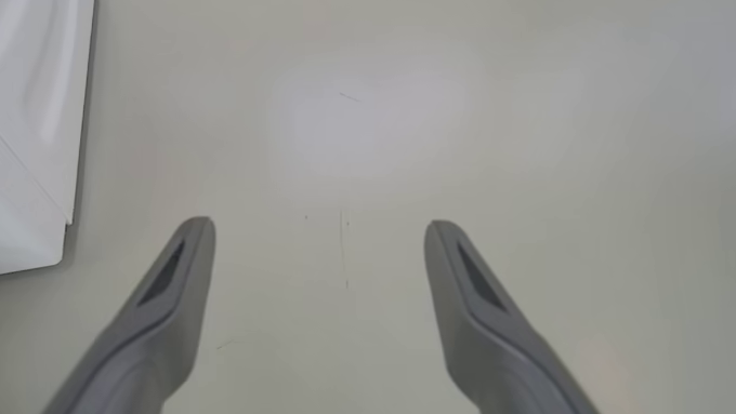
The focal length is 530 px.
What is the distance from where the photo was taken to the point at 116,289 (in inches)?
16.50

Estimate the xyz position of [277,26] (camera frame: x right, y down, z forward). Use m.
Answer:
(-0.101, -0.203, 0.578)

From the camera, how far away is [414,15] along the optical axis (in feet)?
1.91

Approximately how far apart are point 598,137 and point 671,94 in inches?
3.70

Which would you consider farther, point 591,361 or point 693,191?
point 693,191

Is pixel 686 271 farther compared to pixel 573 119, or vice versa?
pixel 573 119

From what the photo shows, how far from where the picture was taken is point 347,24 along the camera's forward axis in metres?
0.58

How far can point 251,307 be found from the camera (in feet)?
1.35

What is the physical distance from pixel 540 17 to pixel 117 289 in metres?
0.50

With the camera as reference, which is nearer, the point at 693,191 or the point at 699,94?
the point at 693,191

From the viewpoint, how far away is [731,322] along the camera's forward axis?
0.41 metres

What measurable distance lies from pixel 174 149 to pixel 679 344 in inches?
17.04

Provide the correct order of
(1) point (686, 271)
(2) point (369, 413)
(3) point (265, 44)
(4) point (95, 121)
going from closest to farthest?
(2) point (369, 413)
(1) point (686, 271)
(4) point (95, 121)
(3) point (265, 44)

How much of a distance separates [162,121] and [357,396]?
315mm

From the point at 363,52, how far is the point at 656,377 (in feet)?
1.24

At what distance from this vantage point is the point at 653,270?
429mm

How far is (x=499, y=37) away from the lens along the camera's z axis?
56.3 centimetres

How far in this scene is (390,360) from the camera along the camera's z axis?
39.5 centimetres

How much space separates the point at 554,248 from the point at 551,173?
0.07 m

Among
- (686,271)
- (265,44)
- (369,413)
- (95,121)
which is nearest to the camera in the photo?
(369,413)

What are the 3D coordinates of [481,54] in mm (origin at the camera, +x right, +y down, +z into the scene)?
(116, -156, 550)

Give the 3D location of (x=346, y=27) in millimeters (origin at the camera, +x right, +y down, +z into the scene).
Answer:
(-22, -198, 574)

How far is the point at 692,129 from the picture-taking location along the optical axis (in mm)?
496
